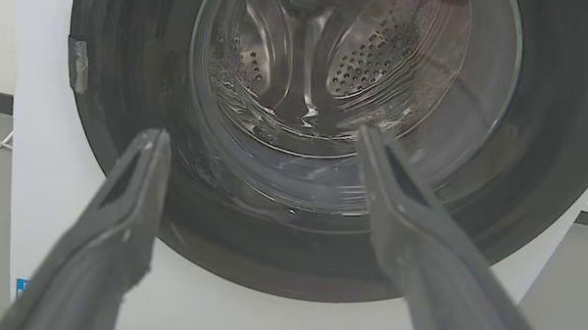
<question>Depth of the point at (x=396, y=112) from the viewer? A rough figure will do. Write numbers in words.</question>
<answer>Twenty-one inches.</answer>
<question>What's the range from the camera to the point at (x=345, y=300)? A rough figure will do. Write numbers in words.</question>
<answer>Twenty-one inches.</answer>
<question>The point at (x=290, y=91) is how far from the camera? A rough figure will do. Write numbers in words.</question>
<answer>Twenty inches.</answer>
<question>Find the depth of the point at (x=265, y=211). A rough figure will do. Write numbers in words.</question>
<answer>Twenty inches.</answer>
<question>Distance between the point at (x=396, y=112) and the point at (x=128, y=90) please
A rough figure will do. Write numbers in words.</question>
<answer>Eleven inches.</answer>
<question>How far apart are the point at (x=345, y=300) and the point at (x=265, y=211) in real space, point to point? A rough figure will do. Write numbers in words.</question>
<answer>Five inches.</answer>
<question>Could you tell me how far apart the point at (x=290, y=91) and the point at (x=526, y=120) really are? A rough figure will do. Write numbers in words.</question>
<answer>Nine inches.</answer>
